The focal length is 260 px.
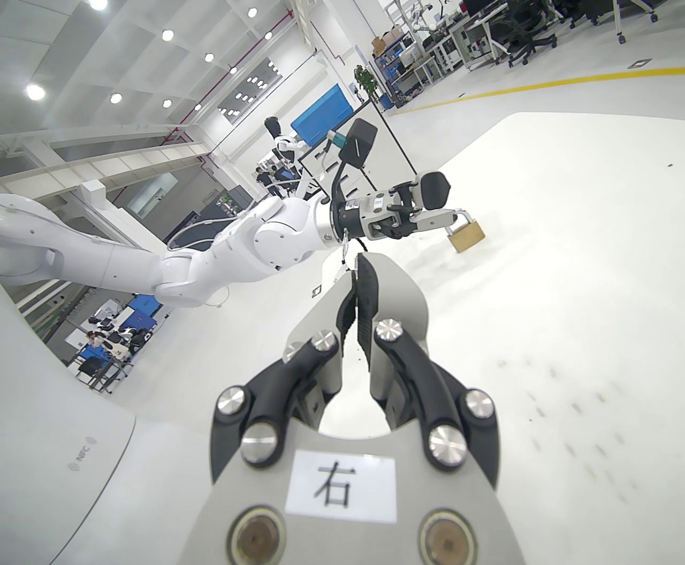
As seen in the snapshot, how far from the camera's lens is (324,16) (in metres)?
5.282

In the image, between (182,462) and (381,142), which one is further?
(381,142)

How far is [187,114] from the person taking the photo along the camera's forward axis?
18.999 ft

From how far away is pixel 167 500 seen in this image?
0.282 m

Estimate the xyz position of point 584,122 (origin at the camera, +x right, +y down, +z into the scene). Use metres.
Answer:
(0.374, -0.234, 0.384)

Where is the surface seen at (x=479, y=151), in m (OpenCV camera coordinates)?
(0.284, -0.257, 0.550)

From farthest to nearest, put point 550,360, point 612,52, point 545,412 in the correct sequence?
point 612,52
point 550,360
point 545,412

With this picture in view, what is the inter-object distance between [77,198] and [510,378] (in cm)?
580.3

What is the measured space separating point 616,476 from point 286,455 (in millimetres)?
213

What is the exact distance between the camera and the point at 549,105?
194.8 centimetres

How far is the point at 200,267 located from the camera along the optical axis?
44.9cm

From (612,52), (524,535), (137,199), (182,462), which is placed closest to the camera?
(524,535)

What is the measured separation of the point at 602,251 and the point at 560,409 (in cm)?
16.1

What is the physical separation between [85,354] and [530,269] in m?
5.966

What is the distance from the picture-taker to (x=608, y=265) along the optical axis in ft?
0.747

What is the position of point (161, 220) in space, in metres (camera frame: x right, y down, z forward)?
(-4.274, -1.140, 5.634)

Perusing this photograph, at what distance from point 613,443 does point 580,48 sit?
376.6 centimetres

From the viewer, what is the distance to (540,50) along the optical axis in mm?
2966

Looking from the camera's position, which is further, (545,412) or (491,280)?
(491,280)

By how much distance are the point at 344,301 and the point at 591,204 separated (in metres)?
0.342

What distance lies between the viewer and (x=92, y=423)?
0.285m

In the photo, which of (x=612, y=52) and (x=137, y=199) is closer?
(x=612, y=52)

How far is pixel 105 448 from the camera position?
0.903 feet
